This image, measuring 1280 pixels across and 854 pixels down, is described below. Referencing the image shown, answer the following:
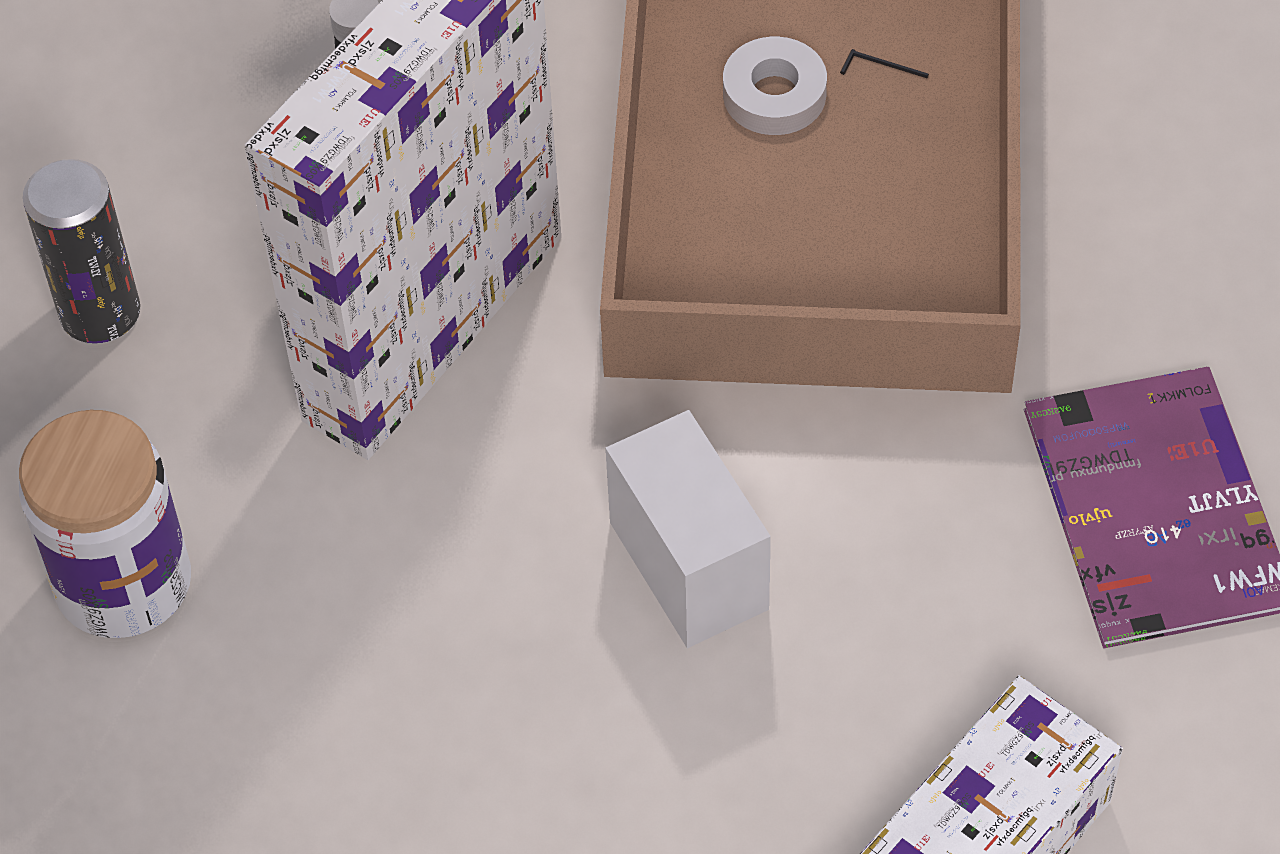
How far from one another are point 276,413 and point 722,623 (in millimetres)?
326

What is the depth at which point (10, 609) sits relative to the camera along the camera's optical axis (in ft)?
6.33

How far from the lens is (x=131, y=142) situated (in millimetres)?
2128

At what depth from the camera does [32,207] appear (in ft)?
6.34

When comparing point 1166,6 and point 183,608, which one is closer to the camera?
point 183,608

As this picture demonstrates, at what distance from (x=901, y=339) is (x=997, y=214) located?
162mm

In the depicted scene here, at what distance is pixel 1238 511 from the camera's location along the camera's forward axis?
1.94m

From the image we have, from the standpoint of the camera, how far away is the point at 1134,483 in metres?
1.95

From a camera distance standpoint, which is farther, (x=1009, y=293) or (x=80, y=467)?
(x=1009, y=293)

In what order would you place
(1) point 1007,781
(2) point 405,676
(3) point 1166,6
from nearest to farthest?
1. (1) point 1007,781
2. (2) point 405,676
3. (3) point 1166,6

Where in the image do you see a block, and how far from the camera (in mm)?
(688, 528), 1850 mm

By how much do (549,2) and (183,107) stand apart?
264 millimetres

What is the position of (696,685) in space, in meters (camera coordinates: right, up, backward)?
(0.034, -0.155, -1.891)

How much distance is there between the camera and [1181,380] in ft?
6.53

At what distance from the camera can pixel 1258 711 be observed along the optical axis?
6.143 ft

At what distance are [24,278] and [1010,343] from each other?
647 millimetres

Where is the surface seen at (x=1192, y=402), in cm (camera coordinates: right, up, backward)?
(34.8, 1.5, -198.2)

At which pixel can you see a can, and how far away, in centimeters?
(82, 250), 195.0 centimeters

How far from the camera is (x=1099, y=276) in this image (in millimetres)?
2048
